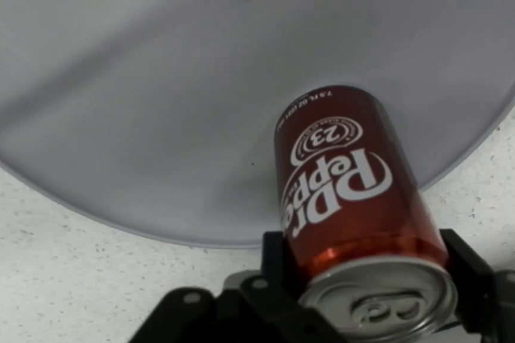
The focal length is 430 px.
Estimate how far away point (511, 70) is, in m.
0.193
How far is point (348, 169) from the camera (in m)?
0.153
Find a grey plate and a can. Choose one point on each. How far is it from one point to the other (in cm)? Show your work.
Grey plate: at (119, 96), depth ≈ 20.0 cm
Can: at (364, 240), depth ≈ 13.0 cm
Offset across the image ≈ 11.7 cm
Depth offset = 20.0 - 13.0 = 7.0 cm
Straight-line distance = √(offset across the image² + depth offset²) = √(11.7² + 7.0²) = 13.6 cm
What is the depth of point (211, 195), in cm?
24.0
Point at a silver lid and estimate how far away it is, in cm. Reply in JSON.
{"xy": [385, 297], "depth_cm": 13.9}
